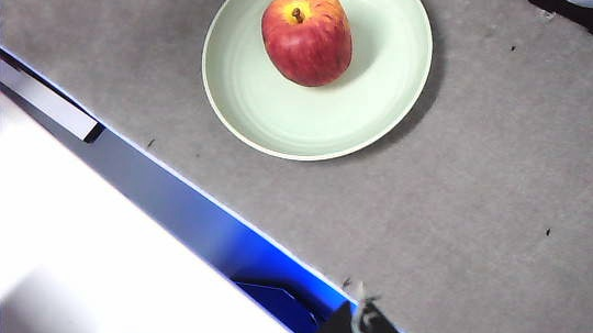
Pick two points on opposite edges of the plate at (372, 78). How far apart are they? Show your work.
True size ≈ 19.9 cm
Edges: (202, 58), (433, 58)
Size in pixels = 433 - 202 = 231 px
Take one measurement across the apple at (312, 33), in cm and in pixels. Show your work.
True size ≈ 6.8 cm
Edges: (269, 56), (346, 17)
Size in pixels = √((346 - 269)² + (56 - 17)²) = 86 px
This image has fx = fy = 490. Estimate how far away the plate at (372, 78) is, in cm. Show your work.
Distance from the camera = focal length · true size / size in pixels = 490 · 19.9 / 231 = 42.2 cm
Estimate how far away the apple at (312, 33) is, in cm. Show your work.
Distance from the camera = focal length · true size / size in pixels = 490 · 6.8 / 86 = 38.7 cm
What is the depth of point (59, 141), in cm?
45.4
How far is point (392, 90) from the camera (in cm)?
42.7
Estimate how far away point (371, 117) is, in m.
0.423
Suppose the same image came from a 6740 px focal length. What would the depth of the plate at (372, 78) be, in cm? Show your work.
Distance from the camera = focal length · true size / size in pixels = 6740 · 19.9 / 231 = 580.6 cm
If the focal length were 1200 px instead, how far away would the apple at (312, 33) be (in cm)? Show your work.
Distance from the camera = focal length · true size / size in pixels = 1200 · 6.8 / 86 = 94.9 cm
